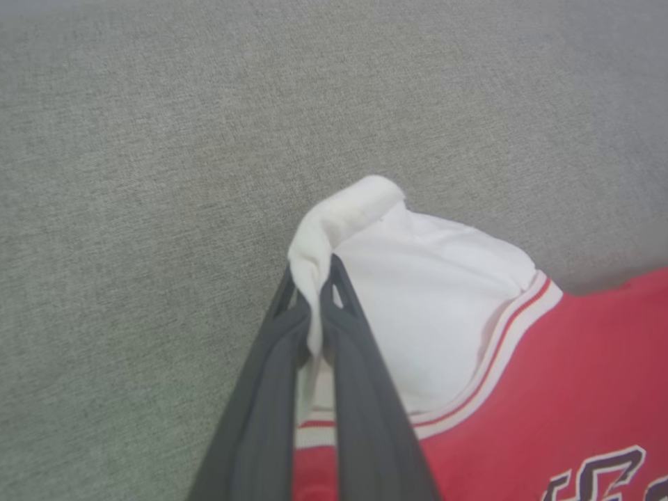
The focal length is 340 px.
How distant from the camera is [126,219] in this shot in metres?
0.16

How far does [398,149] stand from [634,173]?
0.19m

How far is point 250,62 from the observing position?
0.640 ft

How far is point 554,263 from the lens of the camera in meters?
0.21

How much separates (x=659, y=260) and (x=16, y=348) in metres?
0.38

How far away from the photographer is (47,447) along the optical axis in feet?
0.42

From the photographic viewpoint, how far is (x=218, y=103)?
183 mm

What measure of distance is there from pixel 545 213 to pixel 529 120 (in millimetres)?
69

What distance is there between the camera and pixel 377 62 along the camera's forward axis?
21.7 centimetres

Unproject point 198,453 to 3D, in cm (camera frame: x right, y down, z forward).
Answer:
(-5.7, 8.5, 14.2)

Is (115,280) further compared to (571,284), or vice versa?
(571,284)

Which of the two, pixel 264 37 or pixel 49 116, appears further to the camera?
pixel 264 37

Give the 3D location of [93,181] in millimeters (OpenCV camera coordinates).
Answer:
(-114, -33, 157)

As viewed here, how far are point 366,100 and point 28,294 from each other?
19.7 cm

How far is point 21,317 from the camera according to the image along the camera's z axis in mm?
137

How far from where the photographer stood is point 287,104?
192mm

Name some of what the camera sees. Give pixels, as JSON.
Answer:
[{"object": "white sleeve", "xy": [441, 299]}]

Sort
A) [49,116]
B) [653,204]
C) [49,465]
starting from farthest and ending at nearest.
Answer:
[653,204] > [49,116] > [49,465]
